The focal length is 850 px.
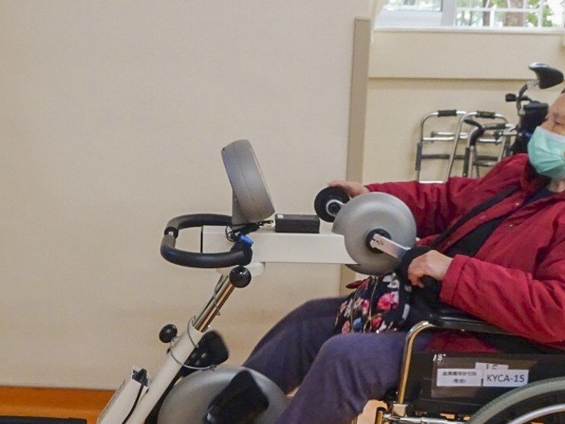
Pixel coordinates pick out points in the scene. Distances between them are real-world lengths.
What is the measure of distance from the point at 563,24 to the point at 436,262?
9.03 feet

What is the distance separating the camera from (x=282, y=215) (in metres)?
1.83

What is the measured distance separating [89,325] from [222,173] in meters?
0.64

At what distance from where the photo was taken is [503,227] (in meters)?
1.89

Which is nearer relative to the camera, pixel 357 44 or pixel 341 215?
pixel 341 215

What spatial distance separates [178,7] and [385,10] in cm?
187

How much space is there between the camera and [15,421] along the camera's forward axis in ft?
7.75

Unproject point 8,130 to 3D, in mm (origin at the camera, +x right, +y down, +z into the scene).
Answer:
(-791, -233, 2519)

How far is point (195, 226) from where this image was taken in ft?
6.40

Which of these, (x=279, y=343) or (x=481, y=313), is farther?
(x=279, y=343)

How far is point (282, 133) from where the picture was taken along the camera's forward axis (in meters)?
2.47

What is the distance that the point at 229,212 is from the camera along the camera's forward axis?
2551mm

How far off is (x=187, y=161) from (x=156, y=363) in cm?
66

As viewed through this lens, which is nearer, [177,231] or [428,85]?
[177,231]

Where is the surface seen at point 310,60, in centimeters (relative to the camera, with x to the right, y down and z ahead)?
(8, -43, 241)

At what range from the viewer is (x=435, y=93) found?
3.97m

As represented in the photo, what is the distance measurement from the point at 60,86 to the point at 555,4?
8.47 ft

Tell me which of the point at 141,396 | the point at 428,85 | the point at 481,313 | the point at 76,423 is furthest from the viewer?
the point at 428,85

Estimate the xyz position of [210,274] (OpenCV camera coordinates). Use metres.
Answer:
(-0.22, 0.19, 2.59)

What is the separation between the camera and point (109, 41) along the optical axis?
2452mm

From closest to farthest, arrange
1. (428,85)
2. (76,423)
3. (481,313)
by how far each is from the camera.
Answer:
1. (481,313)
2. (76,423)
3. (428,85)

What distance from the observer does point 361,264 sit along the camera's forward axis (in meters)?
1.79

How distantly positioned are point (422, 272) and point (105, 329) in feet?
4.26
